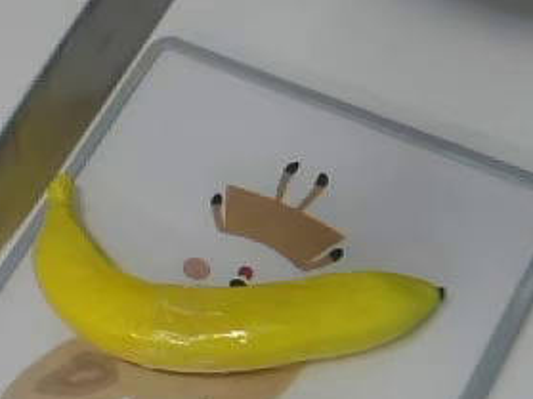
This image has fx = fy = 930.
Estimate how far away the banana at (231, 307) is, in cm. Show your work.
Actual span ≈ 15.5 cm
Edges: (36, 249), (371, 349)
Span in the image = sqrt((371 - 36)^2 + (349 - 249)^2) = 350 px
Depth = focal length * actual span / span in the image = 930 * 15.5 / 350 = 41.2 cm
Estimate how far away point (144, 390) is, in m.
0.42
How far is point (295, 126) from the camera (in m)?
0.46
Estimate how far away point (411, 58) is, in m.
0.46
